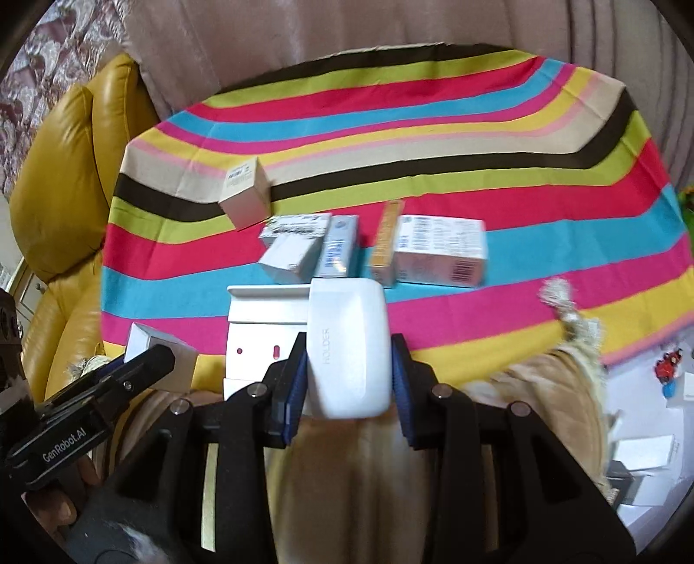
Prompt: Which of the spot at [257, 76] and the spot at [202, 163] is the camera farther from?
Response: The spot at [257, 76]

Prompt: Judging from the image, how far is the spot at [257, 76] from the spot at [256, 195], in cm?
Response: About 42.2 centimeters

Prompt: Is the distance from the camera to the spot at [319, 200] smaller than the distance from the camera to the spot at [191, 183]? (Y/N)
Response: Y

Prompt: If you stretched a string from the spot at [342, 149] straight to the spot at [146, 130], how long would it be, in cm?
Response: About 46.3 centimeters

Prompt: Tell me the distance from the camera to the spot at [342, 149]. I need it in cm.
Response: About 40.2 centimeters

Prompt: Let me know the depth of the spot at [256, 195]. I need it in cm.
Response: About 29.1 centimeters

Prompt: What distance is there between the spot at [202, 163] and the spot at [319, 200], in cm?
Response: About 27.5 centimeters

